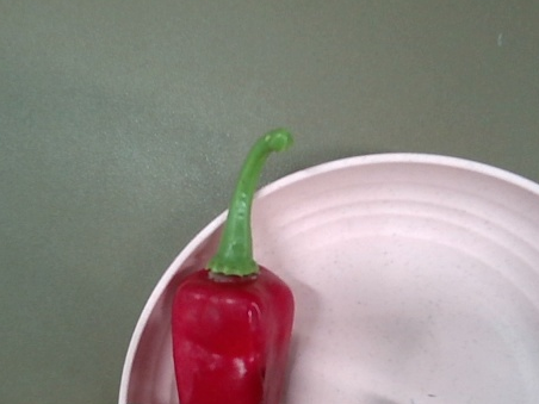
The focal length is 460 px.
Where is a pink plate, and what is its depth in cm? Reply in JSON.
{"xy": [471, 312], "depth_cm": 17.3}
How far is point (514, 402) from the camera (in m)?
0.173
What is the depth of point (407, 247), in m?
0.173
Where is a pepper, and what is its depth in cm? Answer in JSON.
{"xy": [233, 310], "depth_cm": 14.9}
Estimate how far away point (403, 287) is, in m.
0.175
